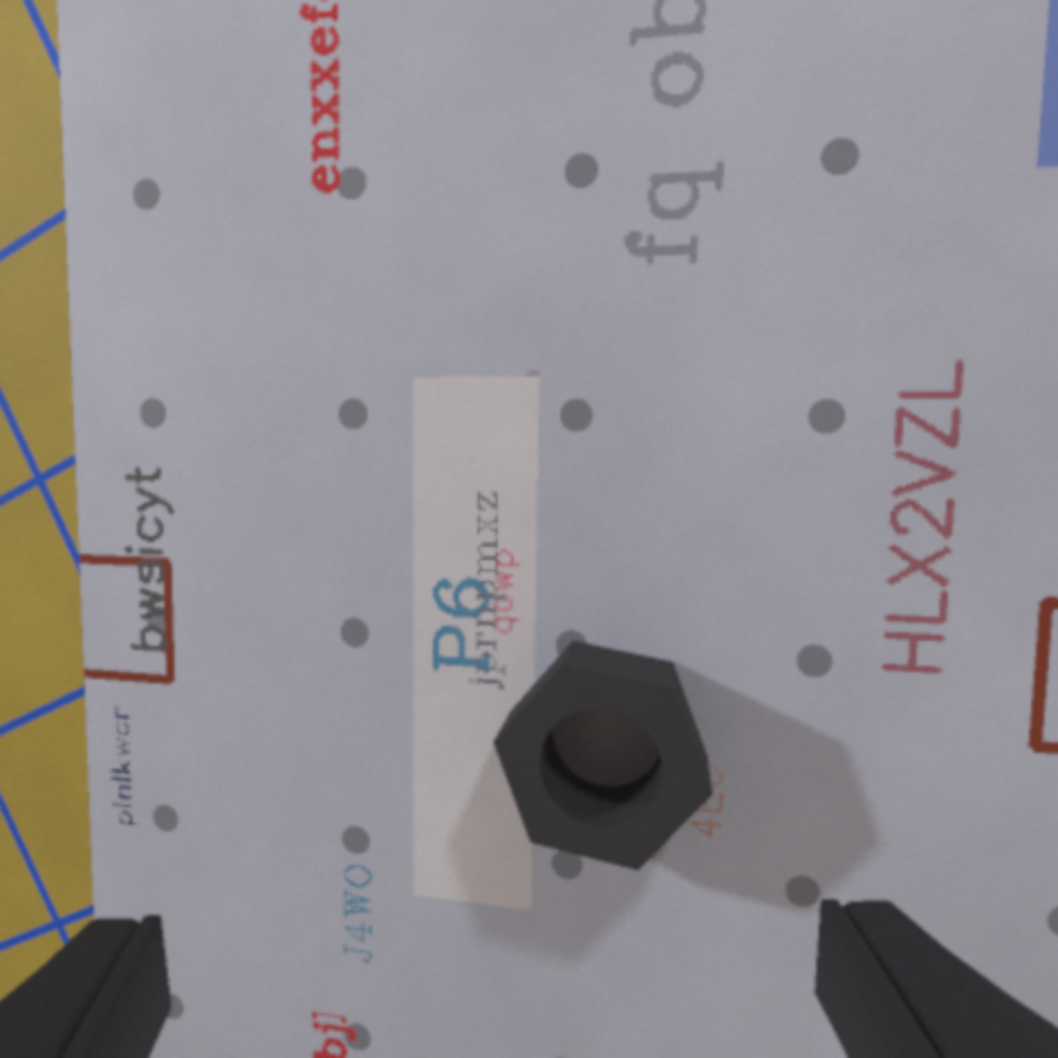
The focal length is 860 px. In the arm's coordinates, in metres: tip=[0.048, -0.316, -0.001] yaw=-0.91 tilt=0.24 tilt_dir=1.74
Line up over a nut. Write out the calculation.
Nut: pixel (590, 805)
Spot straight below the gripper: (570, 716)
Gap right in the image ≈ 0.005 m
Gap up in the image ≈ -0.015 m
Image right, in the arm's axes = (cos(yaw), sin(yaw)) = (cos(-0.91), sin(-0.91)) = (0.614, -0.790)
Image up, in the arm's axes = (-sin(yaw), cos(yaw)) = (0.790, 0.614)
Move = gap right × image right + gap up × image up = 0.005 × (0.614, -0.790) + (-0.015) × (0.790, 0.614) = (-0.009, -0.013) m
Target = tip + move = (0.048, -0.316) + (-0.009, -0.013) = (0.039, -0.329) m
Length of the move = √((-0.009)² + (-0.013)²) = 0.016 m
Lined up to begin with (within 0.02 m)? 0.016 < 0.02, so yes
